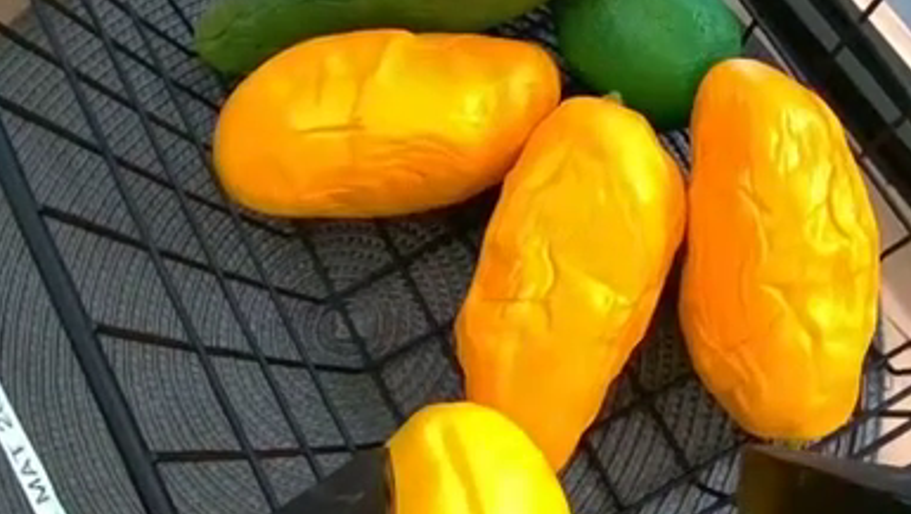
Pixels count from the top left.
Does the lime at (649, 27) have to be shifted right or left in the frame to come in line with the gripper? Left
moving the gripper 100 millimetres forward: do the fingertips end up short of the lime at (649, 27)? Yes
